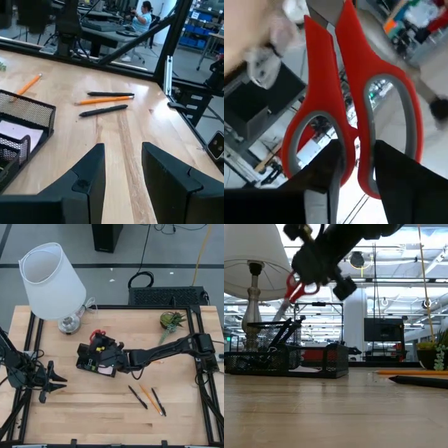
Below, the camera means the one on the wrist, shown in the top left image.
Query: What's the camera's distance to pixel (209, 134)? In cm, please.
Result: 231.9 cm
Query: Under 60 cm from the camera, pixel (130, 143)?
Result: yes
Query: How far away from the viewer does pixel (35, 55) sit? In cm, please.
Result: 68.1 cm
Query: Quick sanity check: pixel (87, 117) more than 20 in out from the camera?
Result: no
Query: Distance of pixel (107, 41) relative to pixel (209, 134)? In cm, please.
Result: 175.0 cm
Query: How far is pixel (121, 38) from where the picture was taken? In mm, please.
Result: 1135 mm
